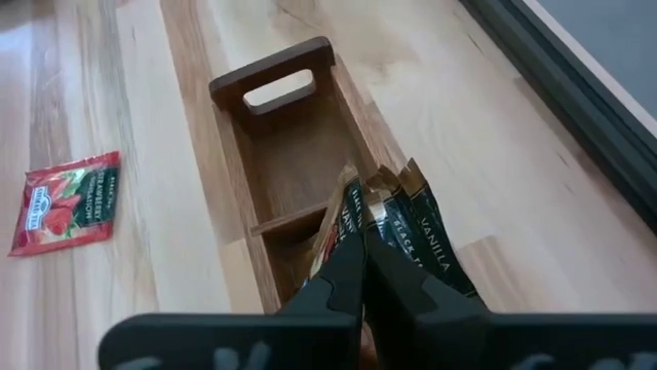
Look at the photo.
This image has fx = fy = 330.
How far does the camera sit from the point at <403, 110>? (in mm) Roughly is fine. Somewhere near 225 mm.
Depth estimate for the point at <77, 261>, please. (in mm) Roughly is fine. The depth is 221 mm.
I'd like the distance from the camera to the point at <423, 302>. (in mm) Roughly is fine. Looks like 62 mm.
